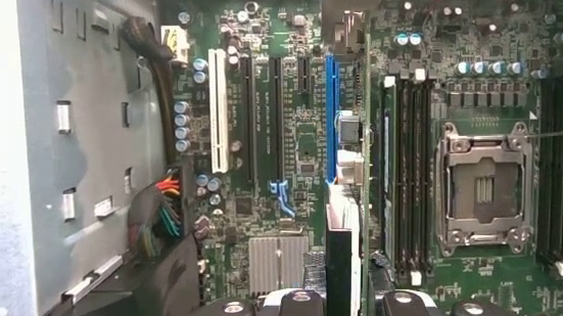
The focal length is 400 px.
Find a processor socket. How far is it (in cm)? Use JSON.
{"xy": [484, 181], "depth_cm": 30.6}
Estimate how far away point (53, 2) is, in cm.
16.6
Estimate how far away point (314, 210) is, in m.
0.30
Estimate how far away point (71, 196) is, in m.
0.17
